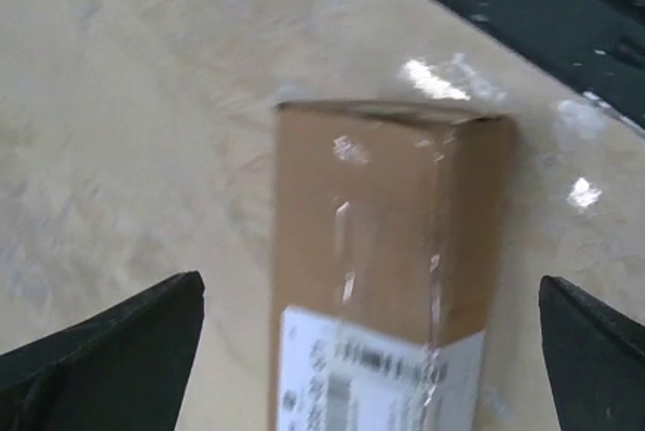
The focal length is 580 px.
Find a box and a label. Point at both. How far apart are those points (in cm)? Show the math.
Box: pixel (389, 188), depth ≈ 20.2 cm
Label: pixel (373, 415), depth ≈ 22.0 cm
Difference in the image plane ≈ 8.7 cm
Depth difference = 22.0 - 20.2 = 1.8 cm
Distance = √(difference in the image plane² + depth difference²) = √(8.7² + 1.8²) = 8.9 cm
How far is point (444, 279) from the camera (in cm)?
20.4
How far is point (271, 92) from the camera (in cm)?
30.4
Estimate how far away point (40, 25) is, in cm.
37.9
